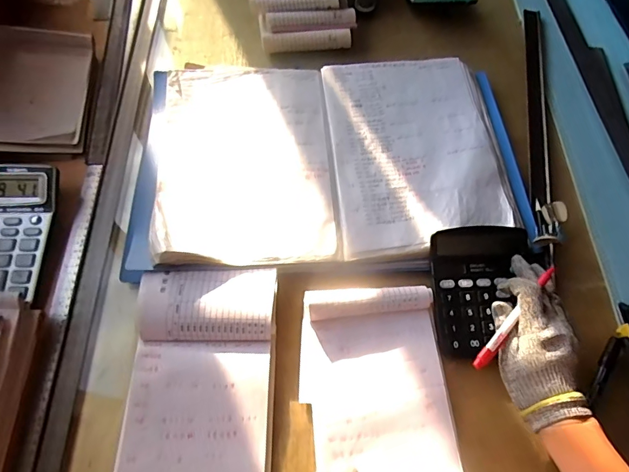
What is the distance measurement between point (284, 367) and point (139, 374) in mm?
143

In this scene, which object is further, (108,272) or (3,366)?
(108,272)

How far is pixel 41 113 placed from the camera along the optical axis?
1.962ft

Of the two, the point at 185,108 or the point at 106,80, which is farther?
the point at 106,80

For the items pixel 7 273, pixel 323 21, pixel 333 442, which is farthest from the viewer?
pixel 323 21

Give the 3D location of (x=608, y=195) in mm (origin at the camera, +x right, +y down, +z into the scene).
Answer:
(404, -55, 546)

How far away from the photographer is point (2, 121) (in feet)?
1.92

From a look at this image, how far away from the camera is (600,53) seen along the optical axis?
66.6 centimetres

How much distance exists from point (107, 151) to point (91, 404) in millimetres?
324

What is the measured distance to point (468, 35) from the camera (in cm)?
68.8

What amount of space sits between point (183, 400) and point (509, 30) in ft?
2.38

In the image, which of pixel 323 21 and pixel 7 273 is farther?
pixel 323 21

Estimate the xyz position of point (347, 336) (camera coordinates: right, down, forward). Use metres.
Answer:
(0.036, 0.109, 0.454)

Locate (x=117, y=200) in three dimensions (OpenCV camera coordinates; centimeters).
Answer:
(-24.9, -4.6, 56.1)

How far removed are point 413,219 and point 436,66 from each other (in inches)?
10.12

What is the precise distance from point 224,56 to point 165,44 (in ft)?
0.32

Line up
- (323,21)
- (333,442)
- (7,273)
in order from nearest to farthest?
(333,442) < (7,273) < (323,21)

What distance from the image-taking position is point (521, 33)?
677mm

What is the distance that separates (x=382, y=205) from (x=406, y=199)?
0.03 metres

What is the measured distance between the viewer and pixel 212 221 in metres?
0.50

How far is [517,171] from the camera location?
550 millimetres

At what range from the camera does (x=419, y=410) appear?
0.42 metres

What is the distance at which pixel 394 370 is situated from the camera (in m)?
0.44
